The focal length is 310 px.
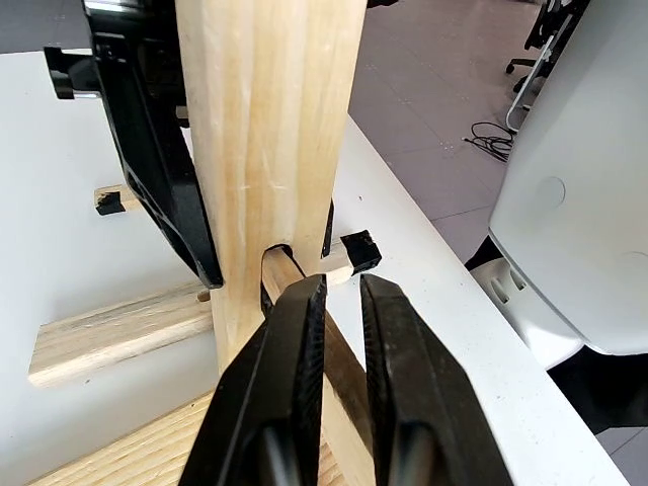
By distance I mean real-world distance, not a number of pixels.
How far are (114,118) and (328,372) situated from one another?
10.2 cm

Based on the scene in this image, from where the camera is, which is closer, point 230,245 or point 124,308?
point 230,245

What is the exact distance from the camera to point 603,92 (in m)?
0.170

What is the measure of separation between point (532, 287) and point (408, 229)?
0.123 metres

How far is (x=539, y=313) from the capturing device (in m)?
0.258

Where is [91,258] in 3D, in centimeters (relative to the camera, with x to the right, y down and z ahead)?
(-17.8, -0.3, 22.7)

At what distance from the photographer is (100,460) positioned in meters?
0.149

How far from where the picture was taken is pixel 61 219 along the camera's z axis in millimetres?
244

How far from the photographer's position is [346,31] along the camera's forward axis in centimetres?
8.1

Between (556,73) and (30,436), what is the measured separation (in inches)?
14.76

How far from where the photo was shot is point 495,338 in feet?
0.841

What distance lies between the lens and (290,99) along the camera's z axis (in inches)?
3.40

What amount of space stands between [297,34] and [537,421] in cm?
26.8

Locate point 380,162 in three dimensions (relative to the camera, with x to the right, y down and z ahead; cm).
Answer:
(6.0, -12.4, 38.1)

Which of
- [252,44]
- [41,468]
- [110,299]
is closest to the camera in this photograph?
[252,44]

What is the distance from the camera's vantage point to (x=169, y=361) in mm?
194

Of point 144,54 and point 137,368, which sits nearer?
point 144,54

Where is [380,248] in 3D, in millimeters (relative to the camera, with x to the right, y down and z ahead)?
(46, -13, 293)

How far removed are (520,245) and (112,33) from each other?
0.264 meters

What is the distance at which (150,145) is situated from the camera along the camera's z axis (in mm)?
100

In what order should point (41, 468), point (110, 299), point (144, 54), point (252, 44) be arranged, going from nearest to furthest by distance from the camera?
point (252, 44) < point (144, 54) < point (41, 468) < point (110, 299)

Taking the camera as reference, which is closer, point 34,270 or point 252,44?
point 252,44

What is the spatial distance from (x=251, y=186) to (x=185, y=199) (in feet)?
0.077
